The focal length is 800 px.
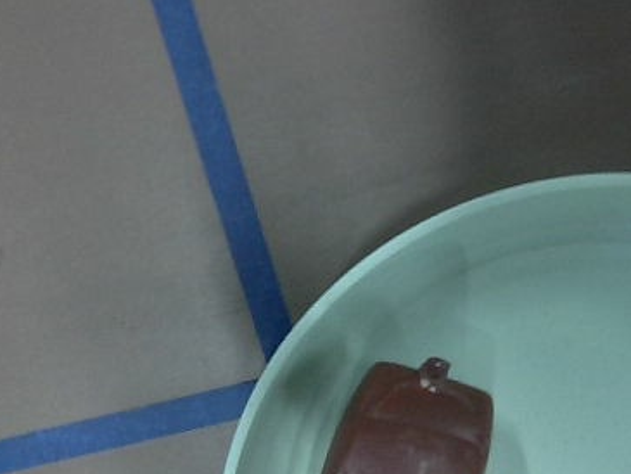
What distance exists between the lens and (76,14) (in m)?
0.216

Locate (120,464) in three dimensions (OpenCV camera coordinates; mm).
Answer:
(-54, 63, 227)

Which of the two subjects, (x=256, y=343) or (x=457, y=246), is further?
(x=256, y=343)

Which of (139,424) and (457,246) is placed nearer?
(457,246)

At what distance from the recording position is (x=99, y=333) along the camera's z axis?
0.224 meters

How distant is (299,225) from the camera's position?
21.5 centimetres

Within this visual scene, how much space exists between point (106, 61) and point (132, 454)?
0.345 ft

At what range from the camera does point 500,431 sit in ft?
0.685

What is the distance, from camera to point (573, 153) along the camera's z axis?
0.206m

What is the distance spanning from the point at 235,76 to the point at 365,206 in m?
0.047

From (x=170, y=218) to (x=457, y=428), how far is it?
95mm

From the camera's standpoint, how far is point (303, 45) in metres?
0.211

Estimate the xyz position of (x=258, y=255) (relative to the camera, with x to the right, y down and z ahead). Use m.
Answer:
(-0.015, 0.005, 0.217)

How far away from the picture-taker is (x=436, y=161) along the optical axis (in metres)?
0.210

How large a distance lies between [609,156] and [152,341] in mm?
131

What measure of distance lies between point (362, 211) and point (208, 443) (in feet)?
0.253

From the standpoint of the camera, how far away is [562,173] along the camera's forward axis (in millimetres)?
207

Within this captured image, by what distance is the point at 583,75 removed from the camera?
20.4 cm

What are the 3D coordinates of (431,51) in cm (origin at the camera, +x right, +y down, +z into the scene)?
(3.0, -4.7, 20.8)

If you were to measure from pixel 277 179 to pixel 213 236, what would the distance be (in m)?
0.023
